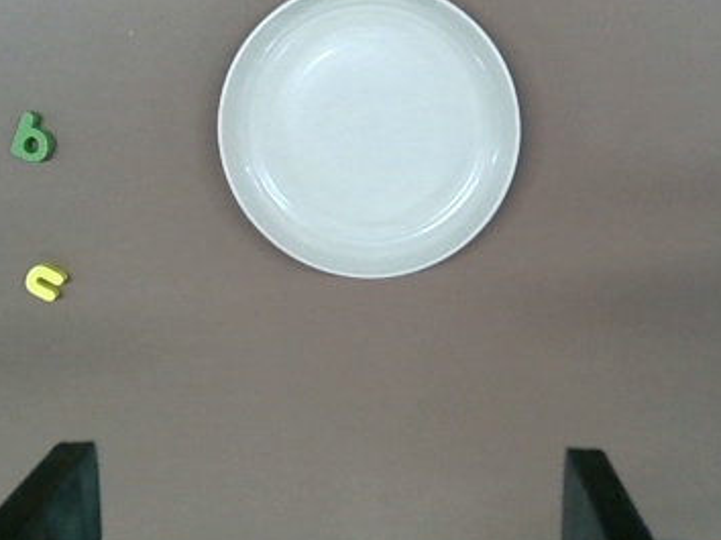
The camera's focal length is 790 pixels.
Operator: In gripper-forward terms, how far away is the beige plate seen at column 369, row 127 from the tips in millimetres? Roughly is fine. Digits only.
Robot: 382
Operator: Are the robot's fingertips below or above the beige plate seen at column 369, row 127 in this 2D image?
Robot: below
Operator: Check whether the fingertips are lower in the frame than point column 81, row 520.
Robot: no
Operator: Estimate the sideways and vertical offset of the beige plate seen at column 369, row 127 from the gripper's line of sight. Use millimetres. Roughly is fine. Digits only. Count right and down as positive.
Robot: (1, -51)
